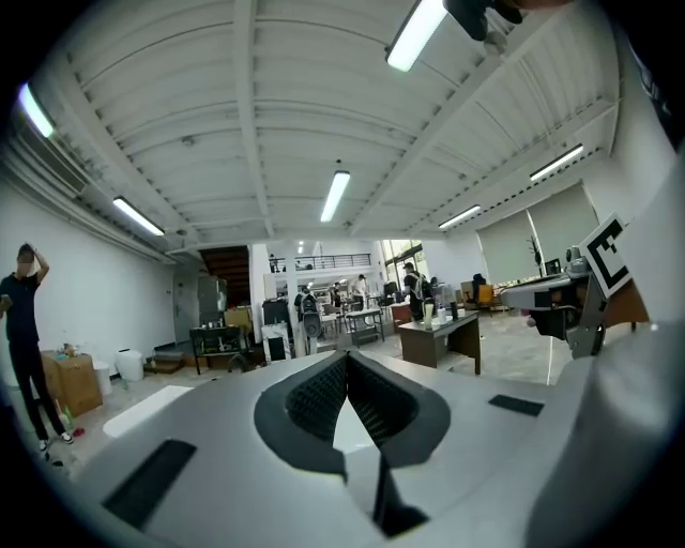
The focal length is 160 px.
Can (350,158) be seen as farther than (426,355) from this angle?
Yes

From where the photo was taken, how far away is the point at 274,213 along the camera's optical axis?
9.090ft

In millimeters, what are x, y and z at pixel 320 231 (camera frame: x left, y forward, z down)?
(574, 3702, -957)

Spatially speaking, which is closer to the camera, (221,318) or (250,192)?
(250,192)

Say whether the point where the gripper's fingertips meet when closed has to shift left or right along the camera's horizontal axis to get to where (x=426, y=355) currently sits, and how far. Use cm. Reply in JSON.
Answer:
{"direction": "right", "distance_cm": 70.9}

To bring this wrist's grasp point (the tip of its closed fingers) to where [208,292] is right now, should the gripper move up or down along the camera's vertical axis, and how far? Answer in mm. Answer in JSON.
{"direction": "down", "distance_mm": 384}

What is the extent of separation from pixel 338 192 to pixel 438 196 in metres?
2.212

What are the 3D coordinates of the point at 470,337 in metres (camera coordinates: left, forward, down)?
(-1.418, 1.489, 0.741)

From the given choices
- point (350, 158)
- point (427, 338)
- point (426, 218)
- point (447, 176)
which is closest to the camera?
point (427, 338)

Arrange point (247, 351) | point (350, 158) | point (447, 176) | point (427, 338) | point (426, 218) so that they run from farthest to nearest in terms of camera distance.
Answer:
point (426, 218) > point (247, 351) > point (447, 176) > point (350, 158) > point (427, 338)

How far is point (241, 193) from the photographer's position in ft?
6.625

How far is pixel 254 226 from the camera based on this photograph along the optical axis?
3.075 m

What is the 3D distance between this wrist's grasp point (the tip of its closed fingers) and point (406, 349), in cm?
169.9

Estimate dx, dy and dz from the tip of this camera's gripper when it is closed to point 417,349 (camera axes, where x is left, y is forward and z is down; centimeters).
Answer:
(-67.0, 123.7, 66.5)

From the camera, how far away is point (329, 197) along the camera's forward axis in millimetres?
2119

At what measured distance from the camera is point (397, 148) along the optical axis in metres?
1.681

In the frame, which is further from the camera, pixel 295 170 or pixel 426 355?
pixel 295 170

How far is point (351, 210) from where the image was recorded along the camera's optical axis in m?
3.123

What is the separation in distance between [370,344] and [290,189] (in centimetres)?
340.5

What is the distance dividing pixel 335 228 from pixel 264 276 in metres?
2.463

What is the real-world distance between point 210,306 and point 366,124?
13.478 feet

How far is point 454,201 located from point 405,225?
1.461m

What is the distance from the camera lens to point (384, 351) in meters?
2.806

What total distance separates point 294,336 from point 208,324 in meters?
1.823

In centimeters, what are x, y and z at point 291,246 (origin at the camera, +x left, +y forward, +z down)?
(116.3, 340.4, -56.3)

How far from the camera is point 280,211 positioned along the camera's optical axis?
2.763 m

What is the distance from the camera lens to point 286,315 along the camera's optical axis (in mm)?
3270
